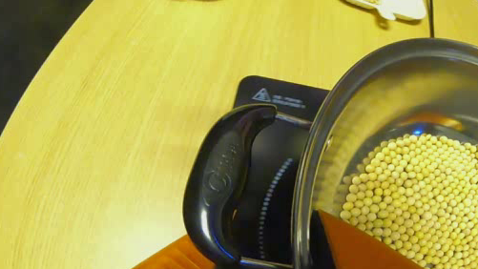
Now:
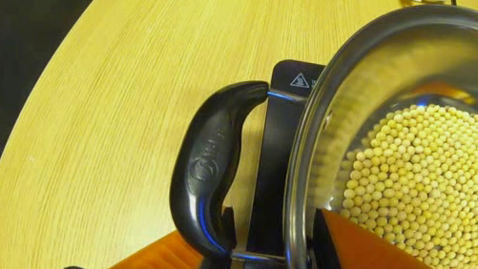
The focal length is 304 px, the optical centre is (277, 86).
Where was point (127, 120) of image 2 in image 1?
[108, 124]
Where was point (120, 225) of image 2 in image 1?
[97, 217]
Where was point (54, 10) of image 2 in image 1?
[48, 17]
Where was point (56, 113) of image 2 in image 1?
[45, 115]
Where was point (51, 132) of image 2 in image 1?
[39, 132]
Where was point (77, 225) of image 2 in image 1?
[59, 217]
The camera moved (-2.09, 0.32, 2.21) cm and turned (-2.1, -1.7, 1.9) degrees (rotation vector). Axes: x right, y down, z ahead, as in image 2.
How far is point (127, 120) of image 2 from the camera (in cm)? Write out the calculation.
In image 1: (108, 124)
Lens distortion: too large to triangulate
Depth by eye ≈ 23.1 cm
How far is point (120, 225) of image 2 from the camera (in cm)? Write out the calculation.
In image 1: (97, 217)
Lens distortion: too large to triangulate
Depth by eye ≈ 17.8 cm
